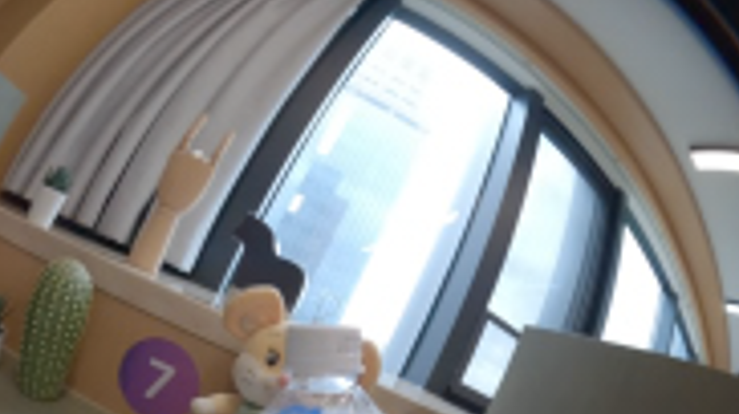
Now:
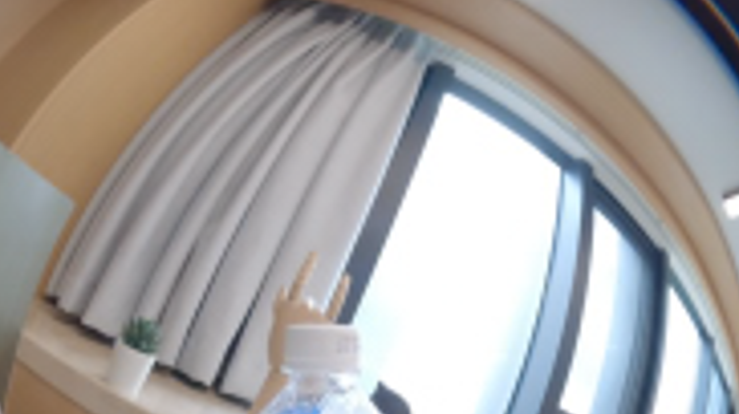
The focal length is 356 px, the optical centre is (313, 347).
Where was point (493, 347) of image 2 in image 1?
[416, 244]
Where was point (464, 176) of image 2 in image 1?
[398, 87]
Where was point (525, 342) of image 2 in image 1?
[453, 245]
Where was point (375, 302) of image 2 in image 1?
[294, 190]
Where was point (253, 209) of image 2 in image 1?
[175, 99]
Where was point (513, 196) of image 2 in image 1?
[450, 111]
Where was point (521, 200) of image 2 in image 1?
[459, 116]
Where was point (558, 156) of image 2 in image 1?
[507, 83]
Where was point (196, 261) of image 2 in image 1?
[121, 142]
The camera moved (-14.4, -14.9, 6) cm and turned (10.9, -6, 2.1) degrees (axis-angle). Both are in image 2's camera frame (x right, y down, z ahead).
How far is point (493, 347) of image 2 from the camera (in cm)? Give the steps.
In image 1: (416, 244)
Lens distortion: too large to triangulate
Depth by eye ≈ 111.0 cm
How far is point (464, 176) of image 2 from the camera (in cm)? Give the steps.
In image 1: (398, 87)
Lens distortion: too large to triangulate
Depth by eye ≈ 108.3 cm
